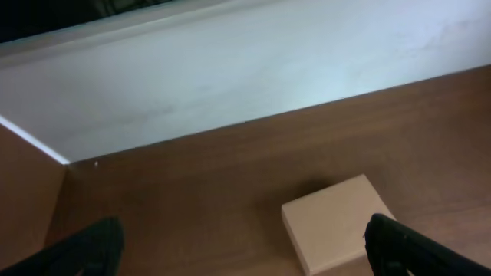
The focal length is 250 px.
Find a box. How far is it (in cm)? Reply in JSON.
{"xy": [326, 217], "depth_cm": 50.2}
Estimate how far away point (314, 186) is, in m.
0.656
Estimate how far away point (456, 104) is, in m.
0.740
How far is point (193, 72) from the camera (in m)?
0.640
